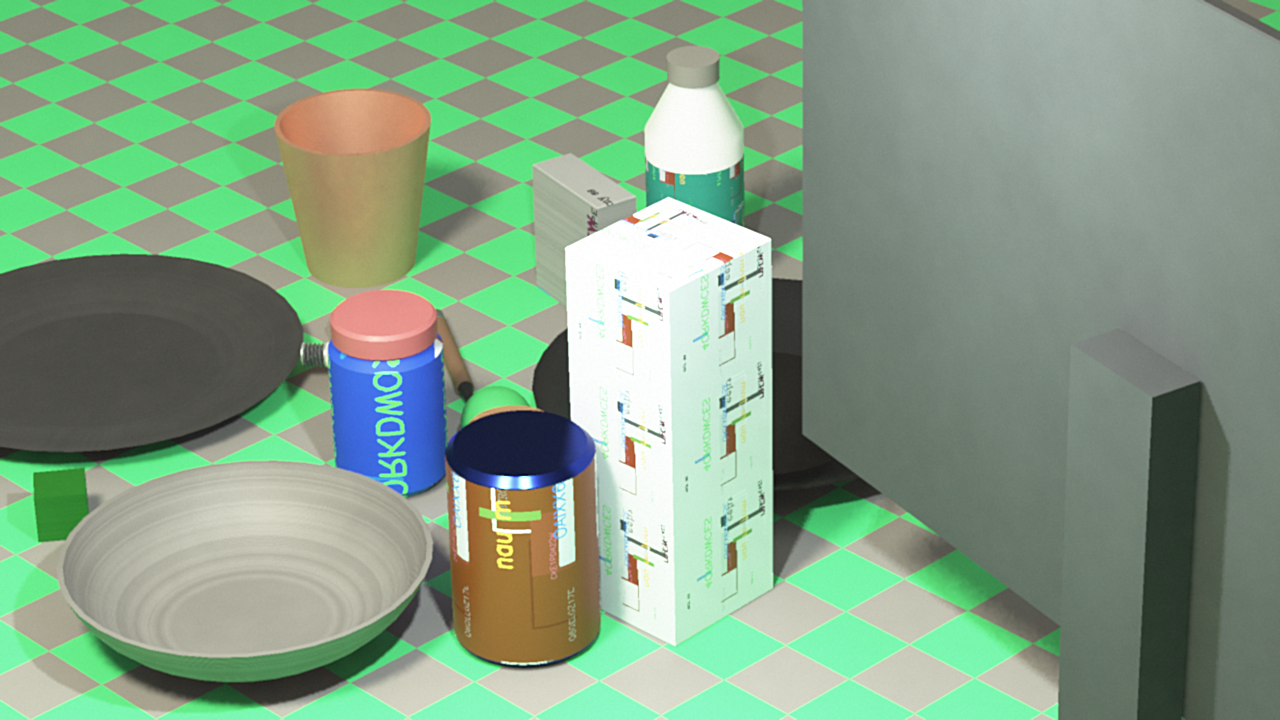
Q: Let me know the depth of the block at (59, 502).
A: The camera's distance to the block at (59, 502) comes out to 2.09 meters.
Q: Can you tell if the pen at (454, 360) is closer to the camera than the can at (523, 538)? (yes/no)
A: no
Q: Could you tell me how far apart the spot at (770, 25) and the can at (523, 538) really are?
A: Measured in 3D, the distance from the spot at (770, 25) to the can at (523, 538) is 0.79 meters.
Q: What distance separates the jar at (388, 389) from the camera?
A: The z-distance from the camera to the jar at (388, 389) is 2.09 meters.
Q: For this image, determine the depth of the spot at (770, 25).
A: Along the camera's viewing axis, the spot at (770, 25) is 2.66 meters out.
Q: How far is the spot at (1144, 157) located from the block at (59, 502)?
A: The distance of the spot at (1144, 157) from the block at (59, 502) is about 0.69 meters.
Q: Estimate depth: the spot at (947, 619).
A: Along the camera's viewing axis, the spot at (947, 619) is 2.01 meters out.
